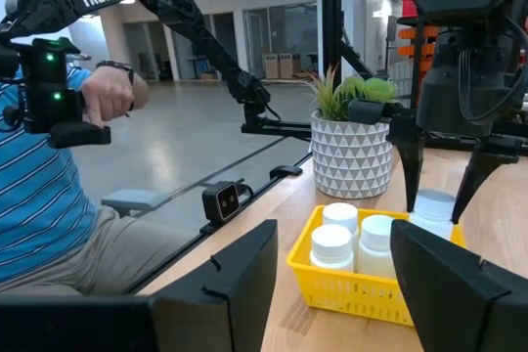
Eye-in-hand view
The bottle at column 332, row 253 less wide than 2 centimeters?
no
